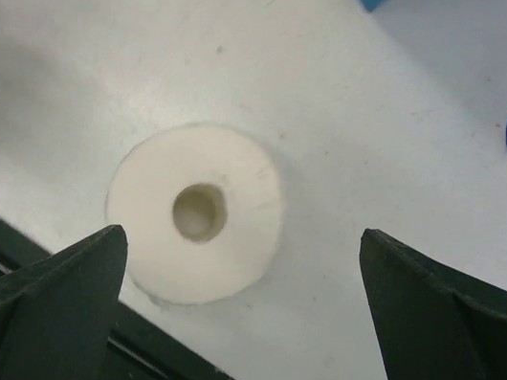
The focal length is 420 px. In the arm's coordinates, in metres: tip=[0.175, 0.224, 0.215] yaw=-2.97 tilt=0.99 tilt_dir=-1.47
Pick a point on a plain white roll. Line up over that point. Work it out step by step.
Plain white roll: at (195, 197)
Spot straight below the gripper: (226, 231)
Offset right in the image: about -0.020 m
Offset up in the image: about 0.022 m
Image right, in the arm's axes = (cos(yaw), sin(yaw)) = (cos(-2.97), sin(-2.97)) = (-0.985, -0.171)
Image up, in the arm's axes = (-sin(yaw), cos(yaw)) = (0.171, -0.985)
Move = offset right * image right + offset up * image up = -0.020 * (-0.985, -0.171) + 0.022 * (0.171, -0.985) = (0.023, -0.018) m
Goal = tip + move = (0.175, 0.224) + (0.023, -0.018) = (0.198, 0.206) m
Distance to move = sqrt(0.023^2 + (-0.018)^2) = 0.029 m
Lined up before the move (within 0.02 m)? 0.029 >= 0.02, so no
